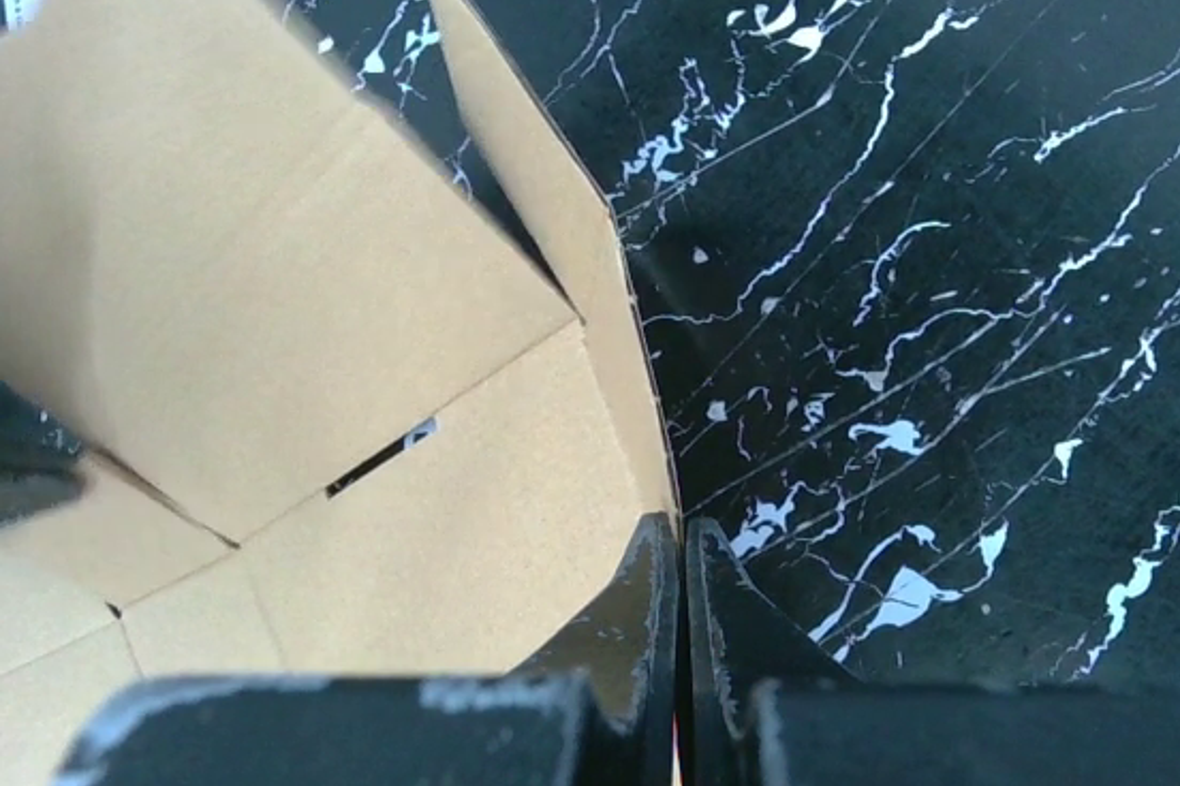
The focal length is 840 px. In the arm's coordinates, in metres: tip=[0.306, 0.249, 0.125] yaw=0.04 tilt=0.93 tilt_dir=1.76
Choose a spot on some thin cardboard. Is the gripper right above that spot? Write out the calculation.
Thin cardboard: at (249, 285)
Spot straight below the gripper: (761, 502)
Offset right in the picture ~ -0.136 m
Offset up in the picture ~ 0.063 m
Picture right, in the arm's axes = (cos(yaw), sin(yaw)) = (cos(0.04), sin(0.04)) = (0.999, 0.040)
Picture up, in the arm's axes = (-sin(yaw), cos(yaw)) = (-0.040, 0.999)
Move = offset right * picture right + offset up * picture up = -0.136 * (0.999, 0.040) + 0.063 * (-0.040, 0.999) = (-0.138, 0.057) m
Goal = tip + move = (0.306, 0.249) + (-0.138, 0.057) = (0.168, 0.306) m
Length of the move = sqrt((-0.138)**2 + 0.057**2) = 0.149 m
Lined up (within 0.02 m)? 0.149 >= 0.02, so no
